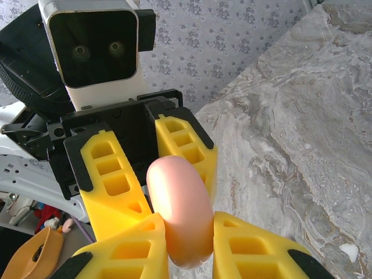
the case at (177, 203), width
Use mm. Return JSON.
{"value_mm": 19}
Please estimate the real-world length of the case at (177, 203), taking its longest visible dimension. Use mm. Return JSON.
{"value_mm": 43}
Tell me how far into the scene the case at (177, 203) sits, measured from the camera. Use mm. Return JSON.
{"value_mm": 80}
